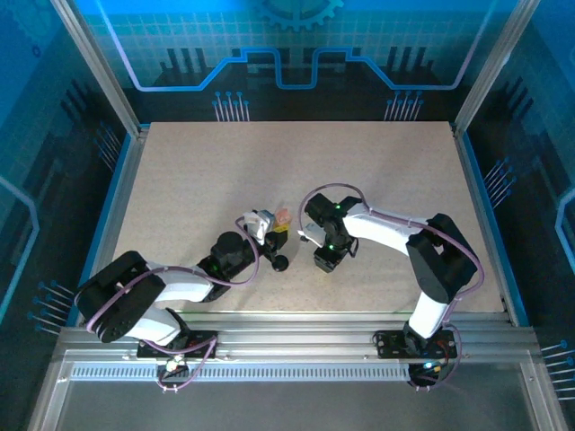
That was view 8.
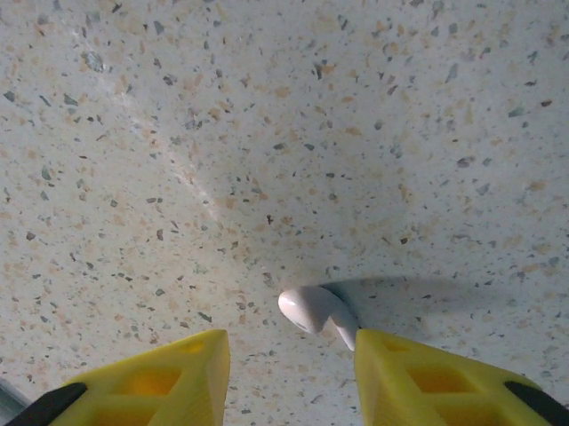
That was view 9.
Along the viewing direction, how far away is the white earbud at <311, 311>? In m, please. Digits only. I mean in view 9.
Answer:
0.109
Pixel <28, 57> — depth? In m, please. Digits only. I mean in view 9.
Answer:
0.093
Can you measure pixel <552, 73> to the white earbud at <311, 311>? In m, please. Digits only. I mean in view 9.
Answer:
0.089
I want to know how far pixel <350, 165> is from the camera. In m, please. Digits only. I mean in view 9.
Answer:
0.097
